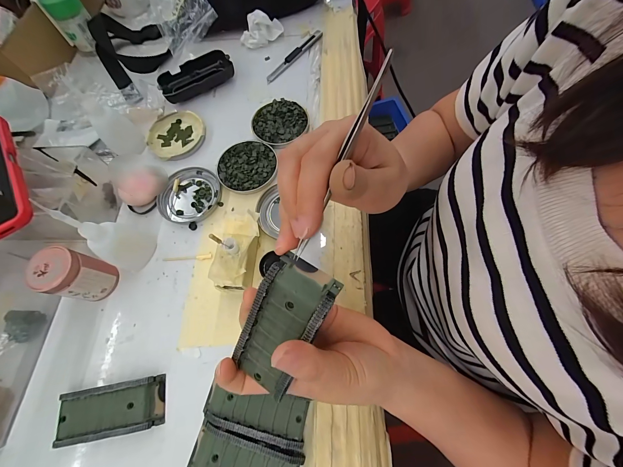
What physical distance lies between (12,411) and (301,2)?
75.4cm

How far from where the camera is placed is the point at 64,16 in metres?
0.425

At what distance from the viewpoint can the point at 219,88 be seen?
42.0 cm

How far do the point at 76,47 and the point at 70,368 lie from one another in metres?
0.521

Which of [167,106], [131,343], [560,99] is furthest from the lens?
[167,106]

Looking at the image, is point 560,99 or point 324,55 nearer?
point 560,99

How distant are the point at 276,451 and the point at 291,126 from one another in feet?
1.194

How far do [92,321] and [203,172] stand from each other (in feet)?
0.701

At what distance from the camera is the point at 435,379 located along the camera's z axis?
0.226 meters

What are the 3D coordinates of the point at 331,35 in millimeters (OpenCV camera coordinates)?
(34, -330, 448)

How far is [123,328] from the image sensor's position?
0.962ft

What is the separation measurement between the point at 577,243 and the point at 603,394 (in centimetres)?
8.2

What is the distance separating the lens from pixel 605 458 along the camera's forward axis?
0.501 ft

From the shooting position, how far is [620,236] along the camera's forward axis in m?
0.148

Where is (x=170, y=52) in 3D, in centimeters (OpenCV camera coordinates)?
(-23.5, -30.2, 45.0)

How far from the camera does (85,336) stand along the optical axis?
293 mm

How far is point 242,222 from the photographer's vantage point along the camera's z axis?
29.2 centimetres

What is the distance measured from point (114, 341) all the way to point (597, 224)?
41.8 cm

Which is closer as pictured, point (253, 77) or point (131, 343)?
point (131, 343)

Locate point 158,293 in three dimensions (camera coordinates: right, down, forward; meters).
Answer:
(-0.173, 0.068, 0.305)

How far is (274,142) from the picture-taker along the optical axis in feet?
1.193

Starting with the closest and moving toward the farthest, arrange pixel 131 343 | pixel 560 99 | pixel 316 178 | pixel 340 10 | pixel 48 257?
pixel 316 178
pixel 560 99
pixel 48 257
pixel 131 343
pixel 340 10

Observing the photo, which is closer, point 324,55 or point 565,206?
point 565,206
